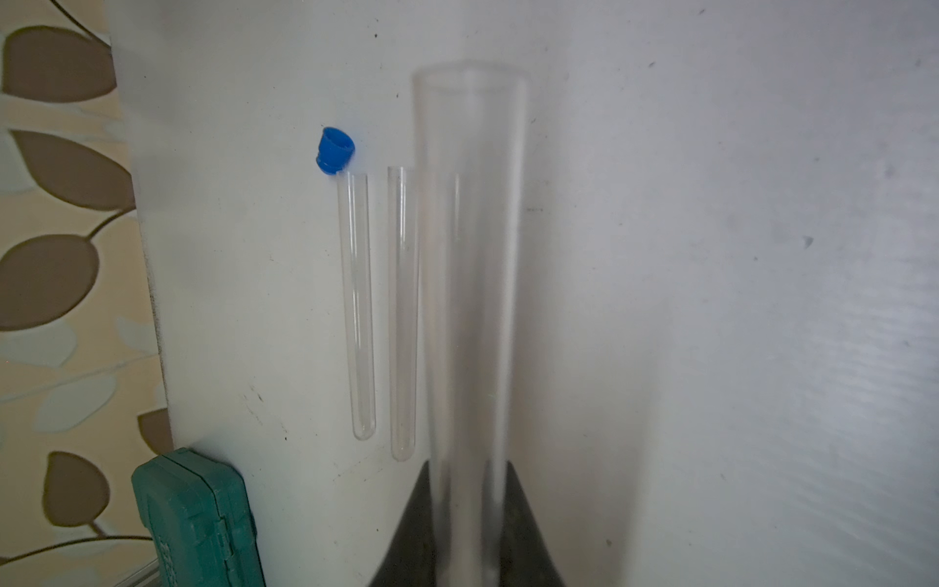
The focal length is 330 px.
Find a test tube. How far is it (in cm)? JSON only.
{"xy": [402, 202], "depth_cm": 16.4}
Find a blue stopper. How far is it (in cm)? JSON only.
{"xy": [337, 147], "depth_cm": 17.4}
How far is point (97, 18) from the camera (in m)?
0.369
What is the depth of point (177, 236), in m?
0.344
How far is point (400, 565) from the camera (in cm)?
6.0
